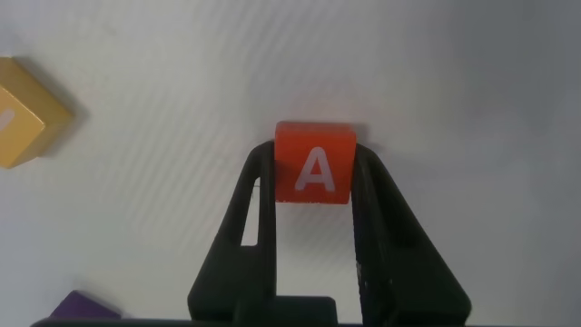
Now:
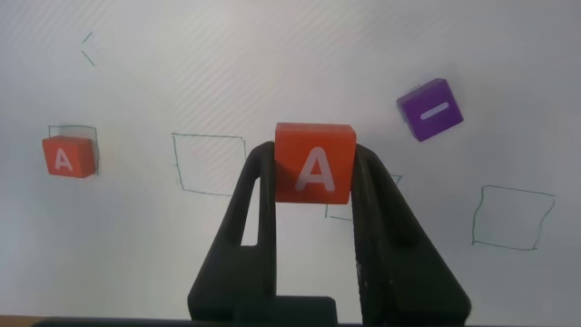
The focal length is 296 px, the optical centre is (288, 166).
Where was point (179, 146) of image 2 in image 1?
out of view
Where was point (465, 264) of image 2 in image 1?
out of view
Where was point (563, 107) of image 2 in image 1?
hidden
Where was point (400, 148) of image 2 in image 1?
out of view
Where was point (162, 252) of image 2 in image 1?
out of view
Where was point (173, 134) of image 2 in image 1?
out of view
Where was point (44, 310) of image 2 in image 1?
out of view
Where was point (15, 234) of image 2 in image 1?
out of view
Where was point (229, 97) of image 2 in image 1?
out of view
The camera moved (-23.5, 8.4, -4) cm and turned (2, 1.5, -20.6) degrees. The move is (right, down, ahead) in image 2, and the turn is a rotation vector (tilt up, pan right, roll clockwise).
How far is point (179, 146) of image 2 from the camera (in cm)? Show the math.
Same point in image 1: out of view, so can't triangulate
Depth by eye ≈ 23.0 cm
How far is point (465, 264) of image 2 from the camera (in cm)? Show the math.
Same point in image 1: out of view, so can't triangulate
Depth by eye ≈ 23.4 cm
